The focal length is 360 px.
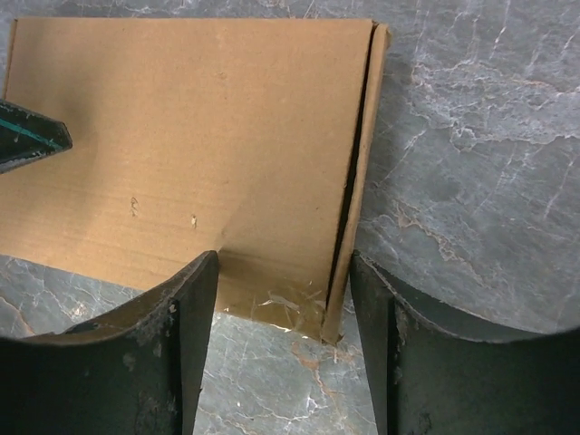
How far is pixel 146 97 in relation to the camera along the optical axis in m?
0.167

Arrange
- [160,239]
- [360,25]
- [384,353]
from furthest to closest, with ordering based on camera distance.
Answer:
1. [160,239]
2. [360,25]
3. [384,353]

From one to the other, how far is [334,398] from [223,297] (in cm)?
7.4

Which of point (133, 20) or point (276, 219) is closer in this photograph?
point (276, 219)

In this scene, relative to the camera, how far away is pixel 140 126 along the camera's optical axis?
167 mm

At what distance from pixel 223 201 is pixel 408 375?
103 mm

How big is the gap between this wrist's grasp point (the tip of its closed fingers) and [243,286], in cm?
2.1

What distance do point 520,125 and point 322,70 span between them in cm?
8.9

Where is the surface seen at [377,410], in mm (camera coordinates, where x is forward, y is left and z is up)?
(108, -27, -59)

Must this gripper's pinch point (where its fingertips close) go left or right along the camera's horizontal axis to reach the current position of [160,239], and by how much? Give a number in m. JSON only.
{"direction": "left", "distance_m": 0.056}

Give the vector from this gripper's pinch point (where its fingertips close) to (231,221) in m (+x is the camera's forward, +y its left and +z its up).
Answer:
(0.005, 0.023, 0.017)

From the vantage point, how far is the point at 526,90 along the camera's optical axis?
15.1 cm

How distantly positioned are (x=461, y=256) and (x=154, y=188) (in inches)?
5.61

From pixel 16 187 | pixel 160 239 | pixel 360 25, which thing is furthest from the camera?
pixel 16 187

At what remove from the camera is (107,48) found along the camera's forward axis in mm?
173

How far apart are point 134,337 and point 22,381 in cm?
2.6

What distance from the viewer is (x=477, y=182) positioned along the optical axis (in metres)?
0.155

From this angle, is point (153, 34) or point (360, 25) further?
point (153, 34)

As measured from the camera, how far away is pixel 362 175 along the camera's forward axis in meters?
0.143

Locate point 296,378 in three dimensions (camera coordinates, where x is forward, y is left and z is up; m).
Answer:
(0.175, -0.004, -0.080)

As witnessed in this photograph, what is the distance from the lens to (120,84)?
0.170 meters

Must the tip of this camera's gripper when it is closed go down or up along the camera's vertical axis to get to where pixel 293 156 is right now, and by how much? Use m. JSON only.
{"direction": "up", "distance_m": 0.044}

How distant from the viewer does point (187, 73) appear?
0.163 meters

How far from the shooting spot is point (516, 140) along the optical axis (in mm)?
152

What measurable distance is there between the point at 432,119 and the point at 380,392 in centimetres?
11.9

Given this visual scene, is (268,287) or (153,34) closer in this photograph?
(268,287)

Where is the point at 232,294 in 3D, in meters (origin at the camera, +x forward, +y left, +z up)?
(0.154, 0.024, -0.033)
